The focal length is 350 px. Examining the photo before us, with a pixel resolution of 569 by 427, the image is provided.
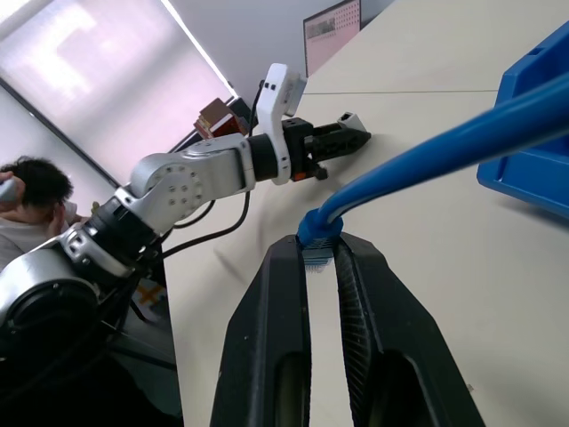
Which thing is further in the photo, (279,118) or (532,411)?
(279,118)

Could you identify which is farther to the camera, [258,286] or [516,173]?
[516,173]

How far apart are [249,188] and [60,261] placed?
0.581 feet

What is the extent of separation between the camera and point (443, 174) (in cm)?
5.5

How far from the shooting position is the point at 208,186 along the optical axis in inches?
12.85

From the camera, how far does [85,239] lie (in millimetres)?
293

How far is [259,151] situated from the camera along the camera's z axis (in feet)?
1.112

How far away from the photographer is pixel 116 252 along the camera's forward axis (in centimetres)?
30.1

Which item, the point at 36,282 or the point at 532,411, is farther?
the point at 36,282

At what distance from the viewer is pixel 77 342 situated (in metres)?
0.290

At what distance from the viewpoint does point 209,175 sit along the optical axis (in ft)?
1.060

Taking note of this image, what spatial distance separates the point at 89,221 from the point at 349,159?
27.1 cm

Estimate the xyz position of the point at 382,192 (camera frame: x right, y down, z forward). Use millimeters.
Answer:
(18, -4, 62)

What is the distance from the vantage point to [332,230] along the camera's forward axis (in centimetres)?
8.6

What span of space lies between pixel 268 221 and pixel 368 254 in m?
0.335

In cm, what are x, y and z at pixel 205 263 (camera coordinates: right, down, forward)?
(-9.7, 5.9, 43.5)

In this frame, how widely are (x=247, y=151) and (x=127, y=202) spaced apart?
0.383 ft
